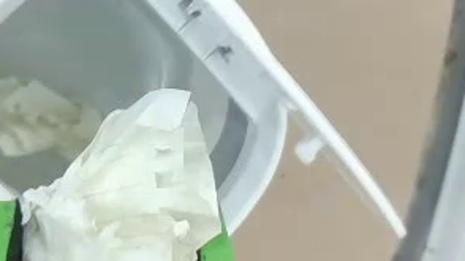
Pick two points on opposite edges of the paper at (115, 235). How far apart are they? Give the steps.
True size ≈ 4.5 cm
Opposite edges: (24, 235), (212, 235)
Apparent size = 212 − 24 = 188 px
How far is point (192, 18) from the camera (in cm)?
21.7
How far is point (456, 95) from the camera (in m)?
1.491
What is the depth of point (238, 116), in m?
0.256
